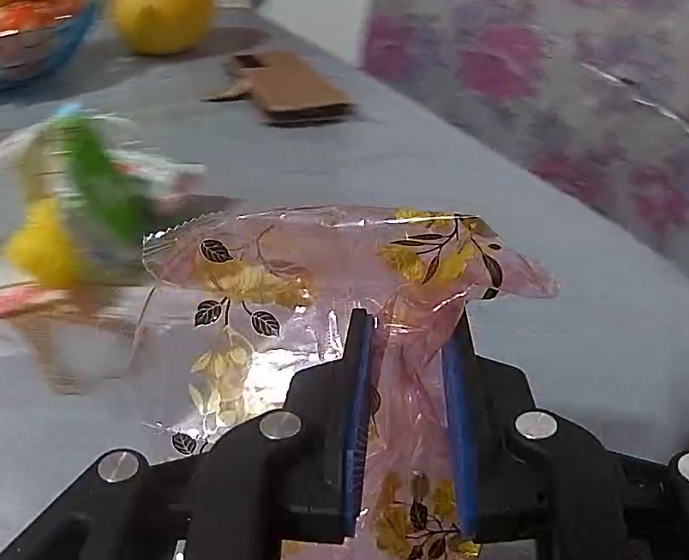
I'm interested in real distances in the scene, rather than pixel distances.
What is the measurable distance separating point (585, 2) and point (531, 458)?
1.818ft

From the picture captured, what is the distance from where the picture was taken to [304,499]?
0.07 m

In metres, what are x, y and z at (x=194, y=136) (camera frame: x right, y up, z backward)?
(-0.130, 0.117, -0.424)

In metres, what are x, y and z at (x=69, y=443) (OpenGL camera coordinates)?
(-0.127, -0.080, -0.213)

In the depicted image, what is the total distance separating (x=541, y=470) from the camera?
2.85 inches

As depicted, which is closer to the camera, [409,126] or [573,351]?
[573,351]

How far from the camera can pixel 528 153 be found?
602 millimetres

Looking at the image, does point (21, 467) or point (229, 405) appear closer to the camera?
point (229, 405)

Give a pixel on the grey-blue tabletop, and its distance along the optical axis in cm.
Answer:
(495, 174), 42.7 cm

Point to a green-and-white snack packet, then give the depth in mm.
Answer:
(101,191), 267 mm

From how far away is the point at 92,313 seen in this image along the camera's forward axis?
0.27 metres

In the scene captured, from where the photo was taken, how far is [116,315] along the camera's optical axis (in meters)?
0.27

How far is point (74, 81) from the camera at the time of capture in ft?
1.61

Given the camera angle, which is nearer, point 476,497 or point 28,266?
point 476,497

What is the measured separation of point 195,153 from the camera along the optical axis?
0.41 meters

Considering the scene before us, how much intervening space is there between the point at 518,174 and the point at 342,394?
0.38 meters

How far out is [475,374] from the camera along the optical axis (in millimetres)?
93

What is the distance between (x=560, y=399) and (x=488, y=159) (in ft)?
0.84

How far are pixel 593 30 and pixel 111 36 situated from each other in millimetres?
604
